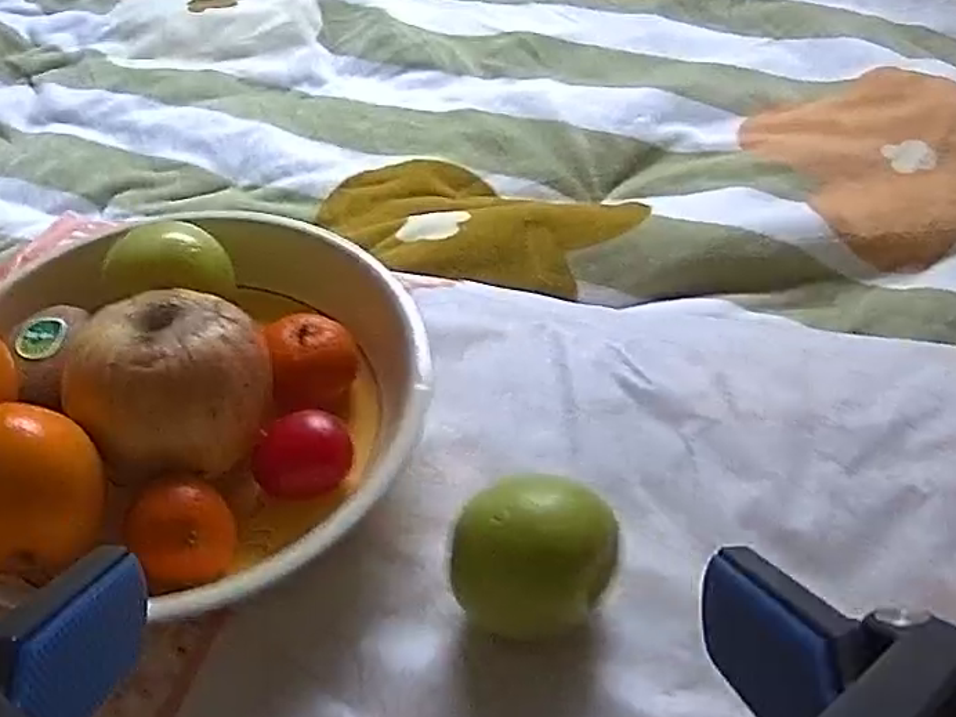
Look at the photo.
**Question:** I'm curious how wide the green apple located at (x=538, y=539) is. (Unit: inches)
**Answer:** 2.0 inches

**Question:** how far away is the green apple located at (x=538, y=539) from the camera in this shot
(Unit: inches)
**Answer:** 11.6 inches

